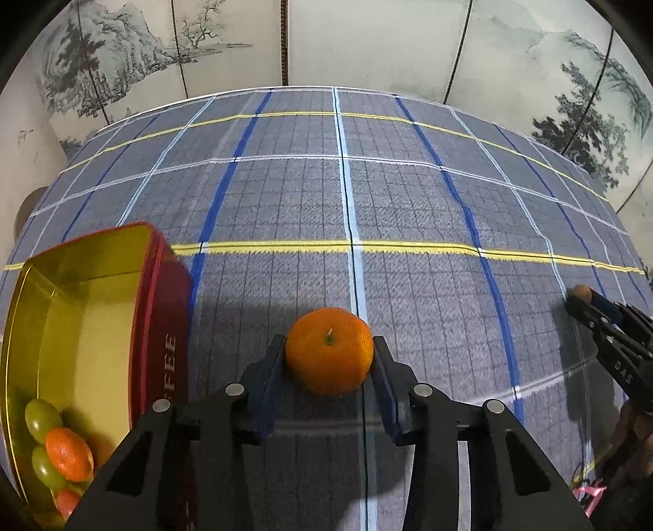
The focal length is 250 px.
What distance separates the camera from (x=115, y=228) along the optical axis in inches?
4.12

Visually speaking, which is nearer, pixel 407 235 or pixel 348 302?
pixel 348 302

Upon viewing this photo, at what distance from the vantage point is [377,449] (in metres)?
0.104

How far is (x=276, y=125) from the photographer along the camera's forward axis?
25.1 cm

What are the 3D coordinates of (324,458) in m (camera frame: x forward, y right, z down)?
(0.101, -0.001, 0.090)

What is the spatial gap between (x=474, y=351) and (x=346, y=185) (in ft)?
0.514

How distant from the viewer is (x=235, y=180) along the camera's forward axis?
0.643 ft

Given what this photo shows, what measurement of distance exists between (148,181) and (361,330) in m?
0.253

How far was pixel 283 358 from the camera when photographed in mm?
101

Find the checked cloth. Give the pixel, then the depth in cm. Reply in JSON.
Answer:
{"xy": [408, 204], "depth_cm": 18.9}

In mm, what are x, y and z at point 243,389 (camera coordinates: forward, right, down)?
(73, -27, 37)

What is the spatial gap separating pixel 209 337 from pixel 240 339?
0.020m

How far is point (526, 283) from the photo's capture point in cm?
15.8

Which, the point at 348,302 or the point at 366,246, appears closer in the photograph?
the point at 348,302

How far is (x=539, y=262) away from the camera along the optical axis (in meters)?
0.171

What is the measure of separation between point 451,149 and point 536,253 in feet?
0.523

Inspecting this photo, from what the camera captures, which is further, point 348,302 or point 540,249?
point 540,249

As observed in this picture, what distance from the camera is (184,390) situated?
0.358 feet
